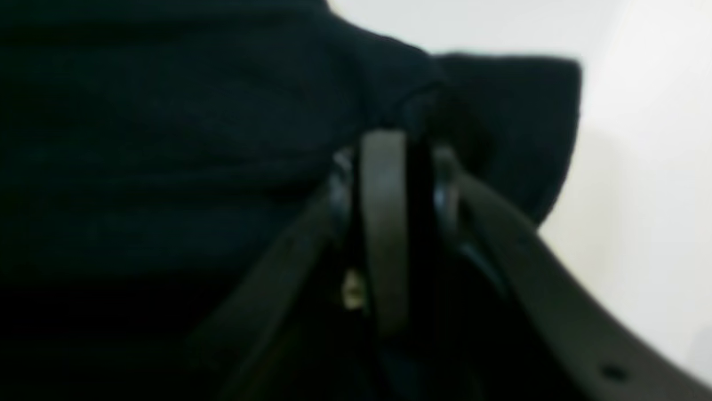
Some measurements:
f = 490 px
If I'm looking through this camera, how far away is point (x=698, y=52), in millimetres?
About 172 mm from the camera.

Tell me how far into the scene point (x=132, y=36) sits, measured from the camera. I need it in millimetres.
It's 136 mm away.

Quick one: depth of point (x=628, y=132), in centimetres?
It's 16.6 cm away.

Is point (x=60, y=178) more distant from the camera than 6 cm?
Yes

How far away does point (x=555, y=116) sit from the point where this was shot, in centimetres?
I'd say 13.9 cm.

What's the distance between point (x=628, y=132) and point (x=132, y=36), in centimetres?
It's about 16.1 cm.

